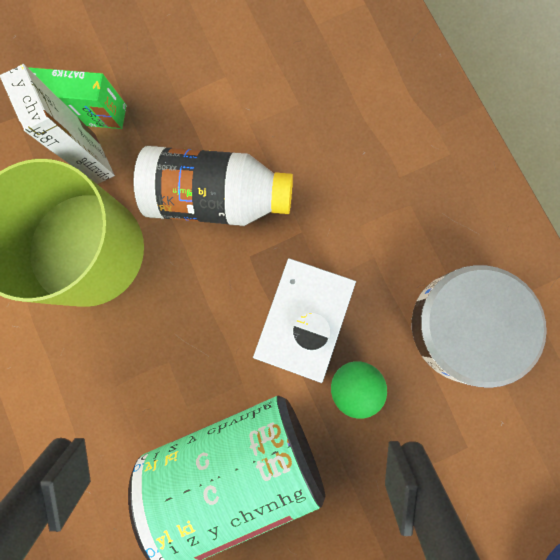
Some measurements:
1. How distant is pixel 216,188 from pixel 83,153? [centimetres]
10.6
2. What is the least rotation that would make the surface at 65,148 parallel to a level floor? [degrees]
90
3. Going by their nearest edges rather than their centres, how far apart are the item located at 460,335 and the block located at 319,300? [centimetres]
5.3
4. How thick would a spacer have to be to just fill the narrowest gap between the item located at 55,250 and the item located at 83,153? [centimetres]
0.8
